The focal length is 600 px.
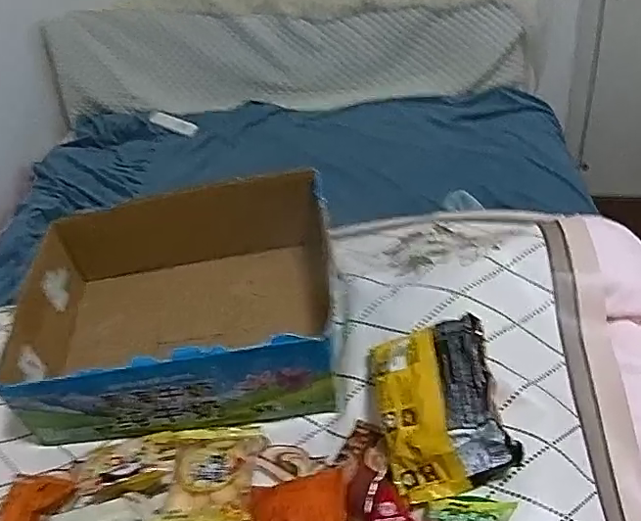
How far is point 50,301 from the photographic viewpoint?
66.9 cm

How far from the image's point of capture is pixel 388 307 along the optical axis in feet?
1.989

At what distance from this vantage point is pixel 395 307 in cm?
60.5

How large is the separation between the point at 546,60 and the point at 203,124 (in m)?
1.098

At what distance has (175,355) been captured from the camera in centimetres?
52.3

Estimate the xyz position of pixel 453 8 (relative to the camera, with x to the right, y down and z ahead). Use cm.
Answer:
(36.5, -76.1, 165.8)

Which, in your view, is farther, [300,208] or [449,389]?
[300,208]

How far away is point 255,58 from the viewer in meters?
1.782

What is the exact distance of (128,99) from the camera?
185.8 cm

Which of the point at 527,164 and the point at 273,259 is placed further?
the point at 527,164

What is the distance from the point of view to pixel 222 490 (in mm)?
516

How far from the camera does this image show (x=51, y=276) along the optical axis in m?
0.680

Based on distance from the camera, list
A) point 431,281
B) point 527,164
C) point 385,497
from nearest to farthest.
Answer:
point 385,497 < point 431,281 < point 527,164

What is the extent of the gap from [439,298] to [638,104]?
1.751 m

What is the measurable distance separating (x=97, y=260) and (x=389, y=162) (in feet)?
2.970

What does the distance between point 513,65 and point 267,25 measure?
73.3 centimetres

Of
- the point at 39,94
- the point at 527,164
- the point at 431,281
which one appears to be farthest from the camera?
the point at 39,94

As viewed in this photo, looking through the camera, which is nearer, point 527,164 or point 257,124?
point 527,164

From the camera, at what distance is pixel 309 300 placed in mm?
692

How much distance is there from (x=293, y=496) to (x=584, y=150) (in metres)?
1.921

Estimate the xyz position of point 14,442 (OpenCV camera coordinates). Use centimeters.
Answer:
(-34.7, 18.2, 59.5)

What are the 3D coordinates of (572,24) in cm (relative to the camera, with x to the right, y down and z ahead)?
(77.1, -80.4, 174.9)

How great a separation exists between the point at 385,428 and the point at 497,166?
1.037 metres
